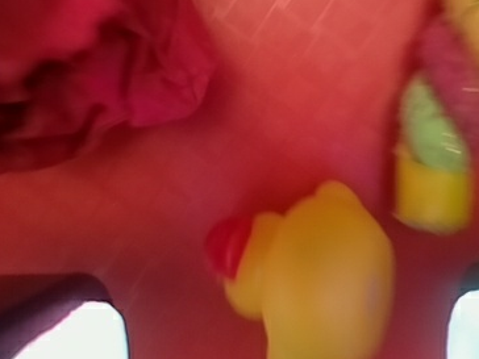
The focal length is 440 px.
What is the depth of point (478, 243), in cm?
9.2
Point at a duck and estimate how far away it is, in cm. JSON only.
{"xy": [319, 287], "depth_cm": 6.5}
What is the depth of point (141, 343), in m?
0.094
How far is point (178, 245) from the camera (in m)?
0.089
